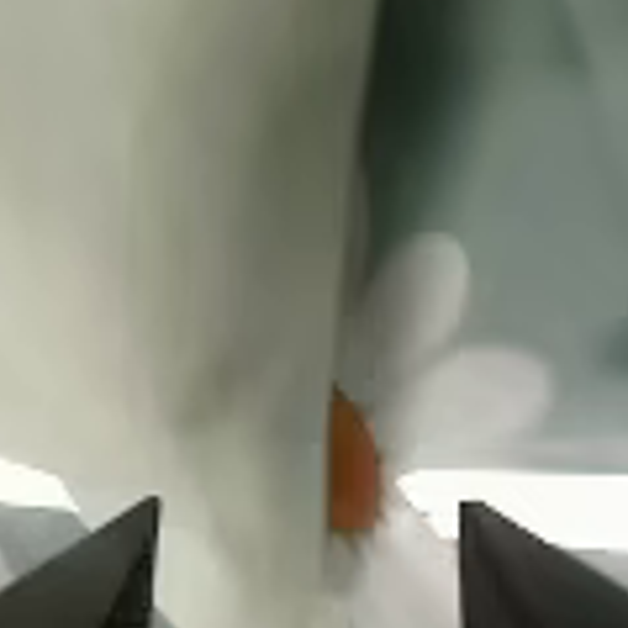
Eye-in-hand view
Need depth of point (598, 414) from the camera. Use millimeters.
209
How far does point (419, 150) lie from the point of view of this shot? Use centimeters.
20.5
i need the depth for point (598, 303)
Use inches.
7.7
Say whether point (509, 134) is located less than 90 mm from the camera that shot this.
No
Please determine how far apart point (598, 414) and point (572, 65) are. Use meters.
0.064
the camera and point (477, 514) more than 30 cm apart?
No
